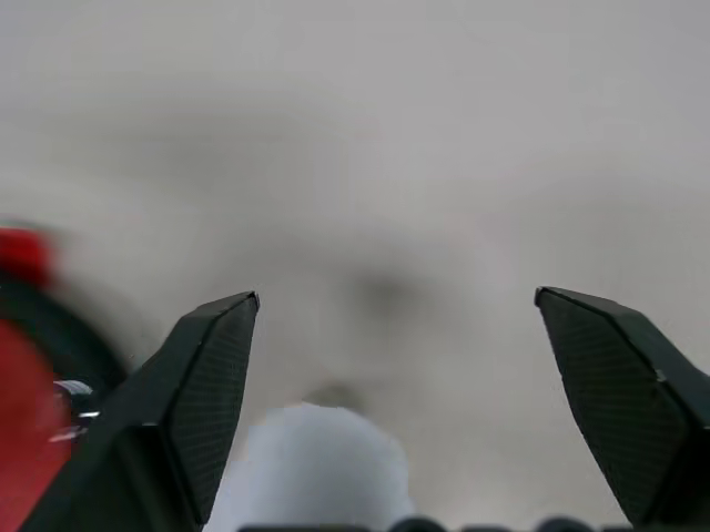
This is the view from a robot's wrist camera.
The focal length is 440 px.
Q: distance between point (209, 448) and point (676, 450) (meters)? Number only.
0.070
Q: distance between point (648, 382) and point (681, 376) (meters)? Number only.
0.004
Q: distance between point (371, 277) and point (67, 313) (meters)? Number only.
0.110
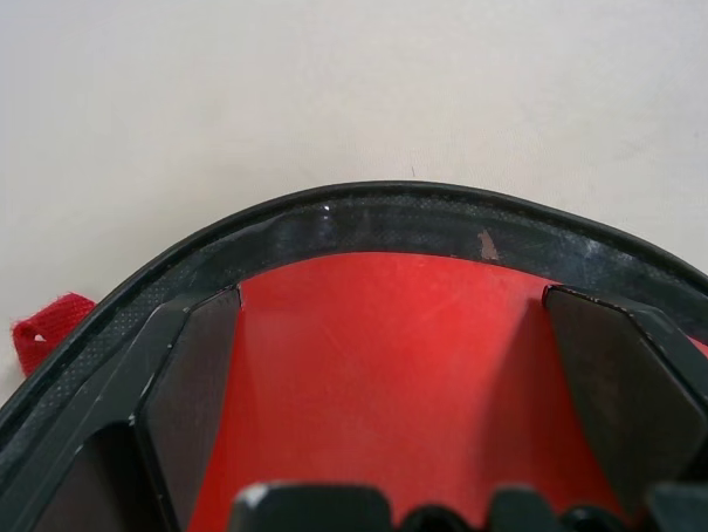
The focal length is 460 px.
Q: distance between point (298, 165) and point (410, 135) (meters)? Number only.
0.037
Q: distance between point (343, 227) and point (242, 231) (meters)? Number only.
0.025
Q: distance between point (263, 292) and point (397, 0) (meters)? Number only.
0.144
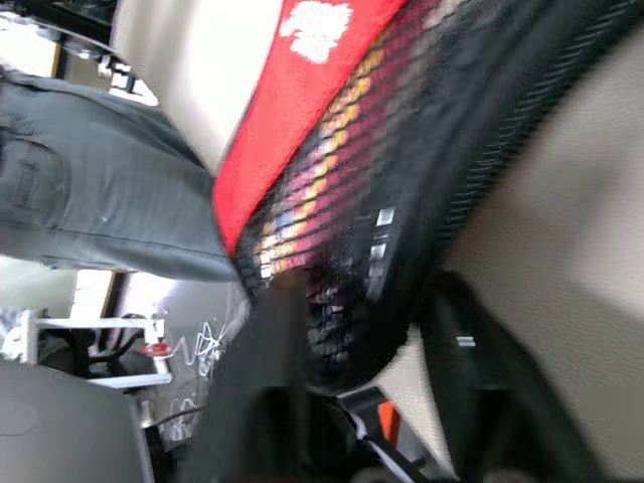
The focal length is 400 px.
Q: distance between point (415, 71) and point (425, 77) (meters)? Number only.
0.004
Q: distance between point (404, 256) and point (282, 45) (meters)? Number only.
0.087
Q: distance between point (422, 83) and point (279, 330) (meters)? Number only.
0.057
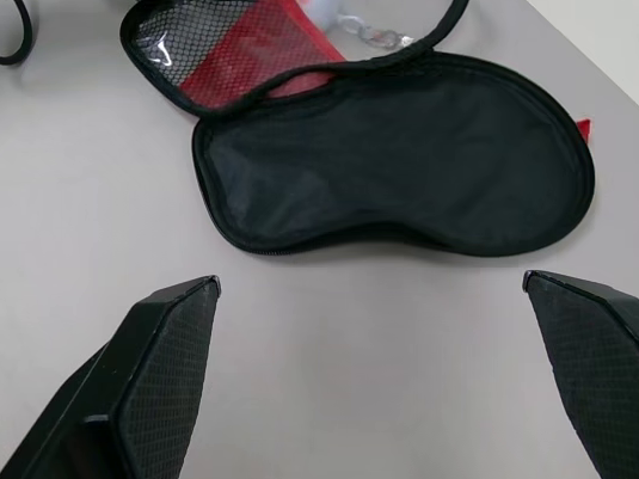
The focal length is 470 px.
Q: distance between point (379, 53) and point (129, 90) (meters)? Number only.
0.187
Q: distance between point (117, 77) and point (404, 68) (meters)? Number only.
0.200
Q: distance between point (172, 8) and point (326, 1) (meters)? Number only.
0.115
